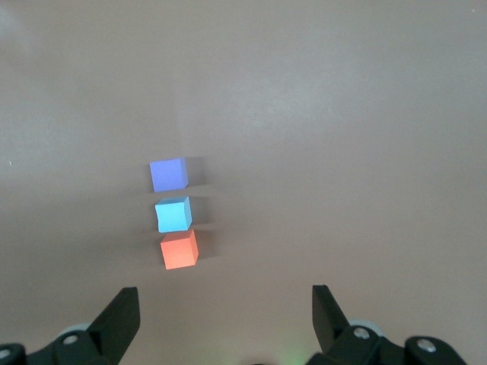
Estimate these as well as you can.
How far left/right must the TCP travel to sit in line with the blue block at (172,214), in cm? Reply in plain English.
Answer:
The off-center distance of the blue block at (172,214) from the gripper centerline is 13.2 centimetres to the left.
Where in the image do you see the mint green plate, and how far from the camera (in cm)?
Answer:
There isn't a mint green plate in this view.
